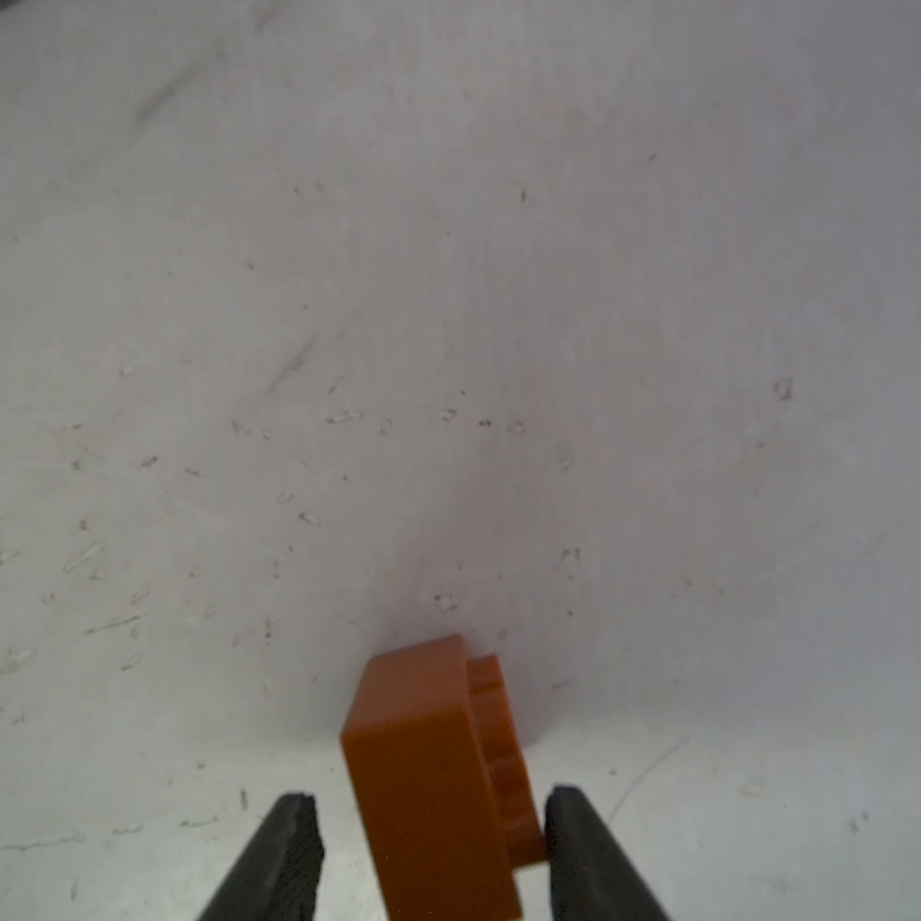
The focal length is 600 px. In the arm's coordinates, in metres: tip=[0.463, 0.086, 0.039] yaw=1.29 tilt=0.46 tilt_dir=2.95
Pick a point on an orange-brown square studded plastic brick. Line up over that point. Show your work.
Orange-brown square studded plastic brick: pixel (426, 737)
Going straight down, the gripper lands at: (428, 825)
Offset right in the picture: about 0.000 m
Offset up in the picture: about 0.017 m
Picture right, in the arm's axes = (cos(yaw), sin(yaw)) = (cos(1.29), sin(1.29)) = (0.277, 0.961)
Picture up, in the arm's axes = (-sin(yaw), cos(yaw)) = (-0.961, 0.277)
Move = offset right * picture right + offset up * picture up = 0.000 * (0.277, 0.961) + 0.017 * (-0.961, 0.277) = (-0.016, 0.005) m
New position = tip + move = (0.463, 0.086) + (-0.016, 0.005) = (0.447, 0.091) m
Length of the move = sqrt((-0.016)^2 + 0.005^2) = 0.017 m
Lined up already (within 0.02 m)? 0.017 < 0.02, so yes
